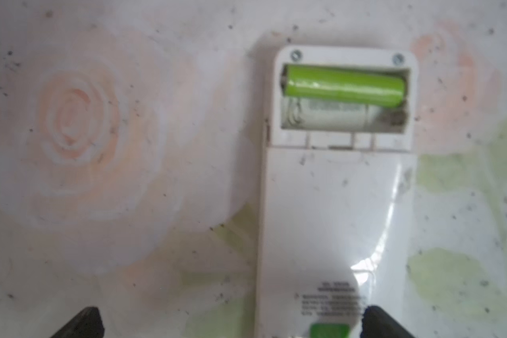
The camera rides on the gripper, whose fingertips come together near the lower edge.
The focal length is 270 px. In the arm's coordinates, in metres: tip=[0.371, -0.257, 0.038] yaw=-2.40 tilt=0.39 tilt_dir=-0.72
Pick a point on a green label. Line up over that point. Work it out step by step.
Green label: at (323, 333)
Where the gripper would land: (233, 289)
Offset right in the image ≈ 0.035 m
Offset up in the image ≈ -0.009 m
Image right, in the arm's axes = (cos(yaw), sin(yaw)) = (cos(-2.40), sin(-2.40)) = (-0.737, -0.675)
Image up, in the arm's axes = (-sin(yaw), cos(yaw)) = (0.675, -0.737)
Move = offset right · image right + offset up · image up = 0.035 · (-0.737, -0.675) + (-0.009) · (0.675, -0.737) = (-0.032, -0.017) m
New position = tip + move = (0.371, -0.257) + (-0.032, -0.017) = (0.339, -0.274) m
Distance to move = √((-0.032)² + (-0.017)²) = 0.036 m
Lined up before the move (within 0.02 m)? 0.036 ≥ 0.02, so no
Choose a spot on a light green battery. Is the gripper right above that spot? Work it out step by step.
Light green battery: at (339, 85)
Where the gripper would land: (233, 289)
Offset right in the image ≈ 0.039 m
Offset up in the image ≈ 0.078 m
Image right, in the arm's axes = (cos(yaw), sin(yaw)) = (cos(-2.40), sin(-2.40)) = (-0.737, -0.675)
Image up, in the arm's axes = (-sin(yaw), cos(yaw)) = (0.675, -0.737)
Move = offset right · image right + offset up · image up = 0.039 · (-0.737, -0.675) + 0.078 · (0.675, -0.737) = (0.024, -0.084) m
New position = tip + move = (0.371, -0.257) + (0.024, -0.084) = (0.395, -0.341) m
Distance to move = √(0.024² + (-0.084)²) = 0.087 m
Lined up (within 0.02 m)? 0.087 ≥ 0.02, so no
